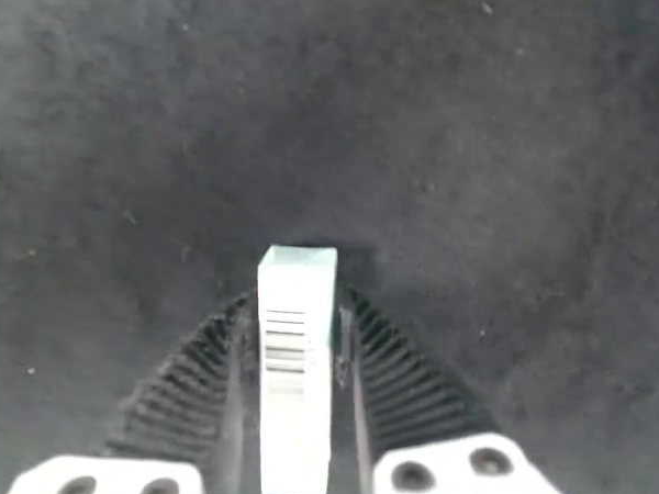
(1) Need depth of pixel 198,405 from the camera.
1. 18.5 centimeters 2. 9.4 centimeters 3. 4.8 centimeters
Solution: 2
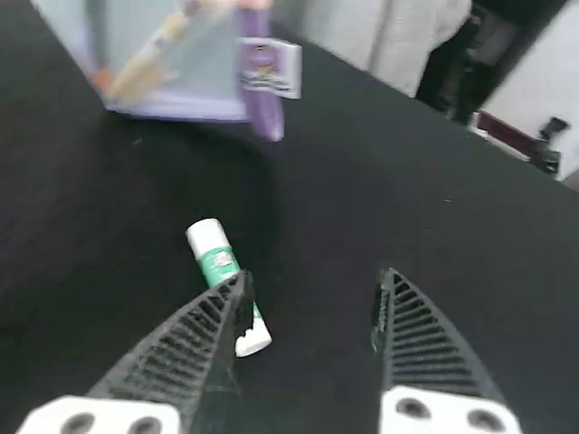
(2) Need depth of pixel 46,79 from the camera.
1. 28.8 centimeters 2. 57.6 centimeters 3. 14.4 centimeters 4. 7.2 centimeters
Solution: 1
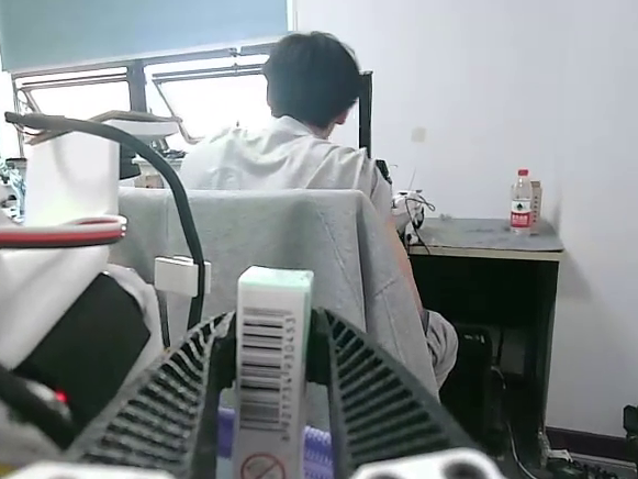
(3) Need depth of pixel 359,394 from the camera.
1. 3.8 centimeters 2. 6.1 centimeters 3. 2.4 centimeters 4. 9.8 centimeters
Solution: 4
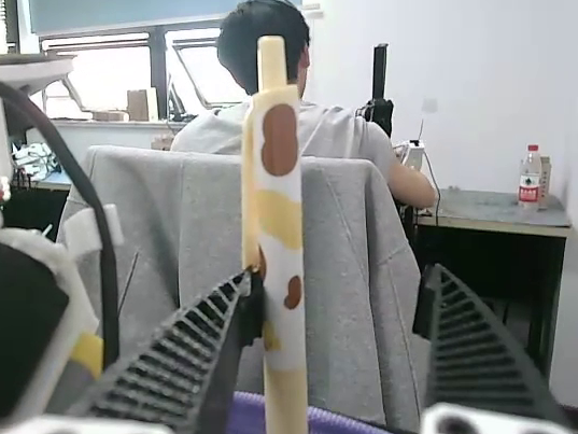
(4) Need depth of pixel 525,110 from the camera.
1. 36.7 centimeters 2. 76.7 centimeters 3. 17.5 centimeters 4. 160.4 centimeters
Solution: 4
